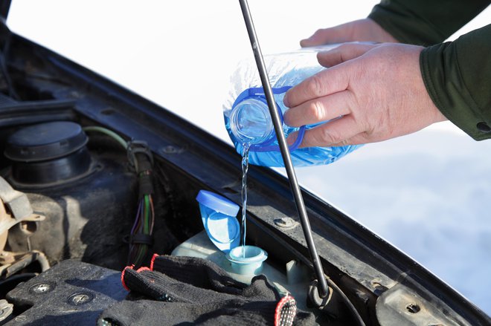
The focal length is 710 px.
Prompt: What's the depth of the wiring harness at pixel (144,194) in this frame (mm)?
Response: Looks like 1095 mm.

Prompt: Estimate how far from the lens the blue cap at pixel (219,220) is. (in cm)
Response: The blue cap at pixel (219,220) sits about 98.2 cm away.

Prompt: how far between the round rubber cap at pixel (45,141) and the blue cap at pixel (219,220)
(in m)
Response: 0.315 m

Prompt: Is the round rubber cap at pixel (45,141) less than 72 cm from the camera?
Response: No.

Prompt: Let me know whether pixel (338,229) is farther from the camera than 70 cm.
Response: Yes.

